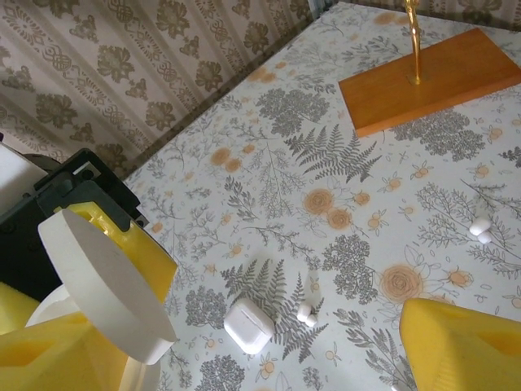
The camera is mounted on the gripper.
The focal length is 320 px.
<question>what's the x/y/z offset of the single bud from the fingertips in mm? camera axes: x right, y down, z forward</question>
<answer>(45, 91, 251)</answer>
